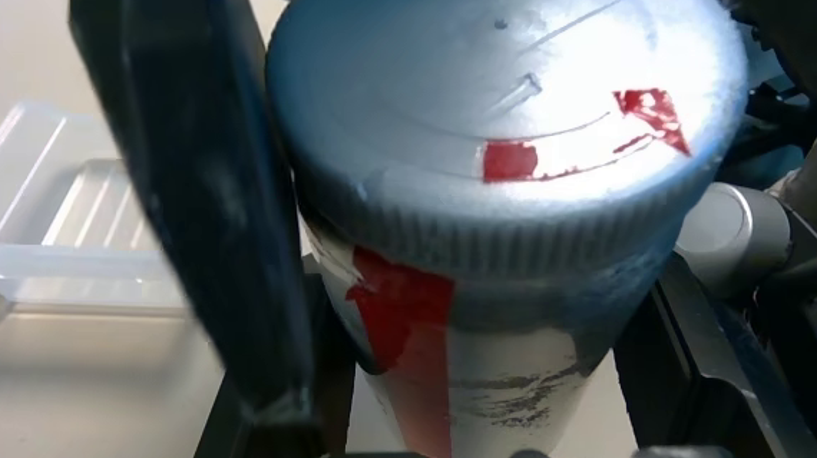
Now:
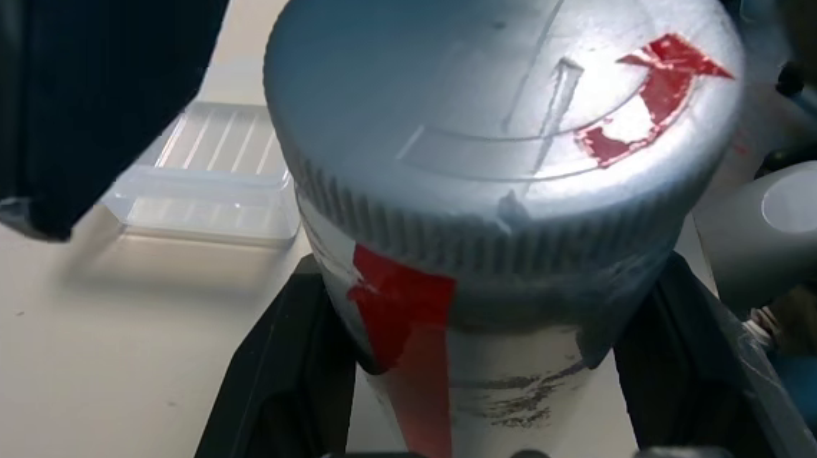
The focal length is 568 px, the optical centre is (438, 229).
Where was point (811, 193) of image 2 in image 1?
[715, 215]
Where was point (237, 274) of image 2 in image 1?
[144, 349]
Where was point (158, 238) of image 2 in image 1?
[53, 316]
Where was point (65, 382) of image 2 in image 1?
out of view
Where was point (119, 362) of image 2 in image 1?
out of view
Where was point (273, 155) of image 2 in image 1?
hidden
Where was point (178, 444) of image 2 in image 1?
out of view
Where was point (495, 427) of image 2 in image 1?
on the gripper
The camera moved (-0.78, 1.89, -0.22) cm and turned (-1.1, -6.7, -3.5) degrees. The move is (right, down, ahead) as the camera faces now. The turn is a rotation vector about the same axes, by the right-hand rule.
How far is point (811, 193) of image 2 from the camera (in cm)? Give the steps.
Match in image 1: (715, 215)
Lens distortion: small
Without the rotation = (715, 215) rotated by (1.1, 6.7, 3.5) degrees = (803, 223)
Parallax in y = 223 - 193 = 30 px
Pixels from centre = 223 - 229 = -6 px
Depth = (focal length * move down - pixels from centre * move ahead) / parallax = (568 * 1.89 - (-6) * (-0.22)) / 30 = (1073.52 - 1.32) / 30 = 1072.2 / 30 = 35.7 cm
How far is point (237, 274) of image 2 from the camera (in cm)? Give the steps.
Match in image 1: (144, 349)
Lens distortion: small
Without the rotation = (144, 349) rotated by (1.1, 6.7, 3.5) degrees = (219, 317)
Parallax in y = 317 - 274 = 43 px
Pixels from centre = 317 - 229 = 88 px
Depth = (focal length * move down - pixels from centre * move ahead) / parallax = (568 * 1.89 - 88 * (-0.22)) / 43 = (1073.52 - (-19.36)) / 43 = 1092.88 / 43 = 25.4 cm
